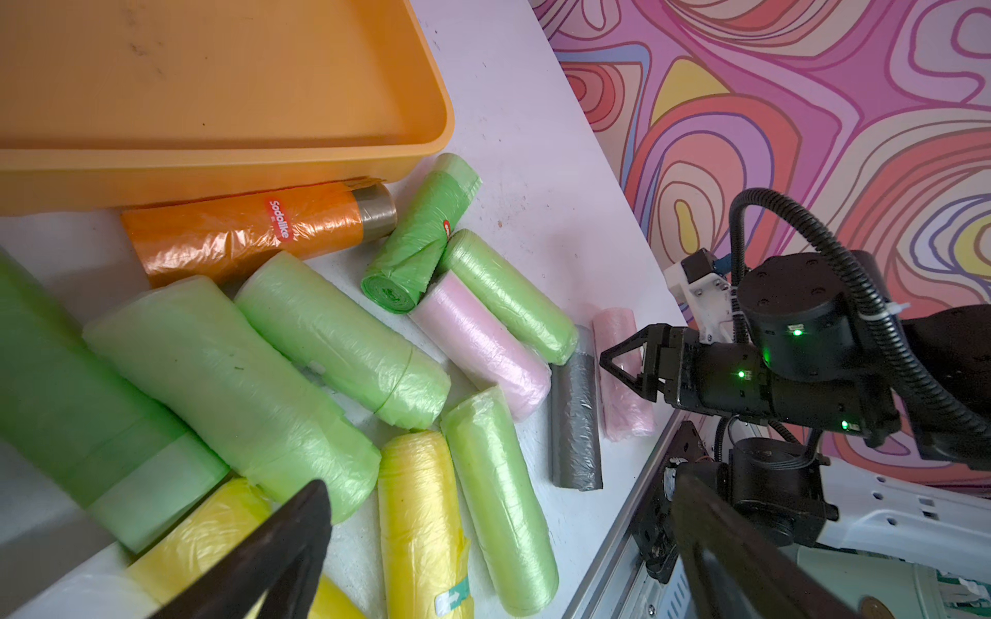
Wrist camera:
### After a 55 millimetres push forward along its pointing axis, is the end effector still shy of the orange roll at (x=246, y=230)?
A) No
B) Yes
B) Yes

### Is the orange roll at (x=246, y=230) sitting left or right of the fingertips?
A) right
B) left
B) left

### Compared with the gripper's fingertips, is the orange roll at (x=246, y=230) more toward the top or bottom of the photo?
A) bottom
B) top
B) top

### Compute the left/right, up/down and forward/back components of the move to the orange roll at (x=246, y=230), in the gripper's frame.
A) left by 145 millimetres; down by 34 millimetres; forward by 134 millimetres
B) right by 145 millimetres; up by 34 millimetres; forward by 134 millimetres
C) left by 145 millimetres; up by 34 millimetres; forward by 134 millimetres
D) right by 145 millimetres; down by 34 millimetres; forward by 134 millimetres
C) left by 145 millimetres; up by 34 millimetres; forward by 134 millimetres

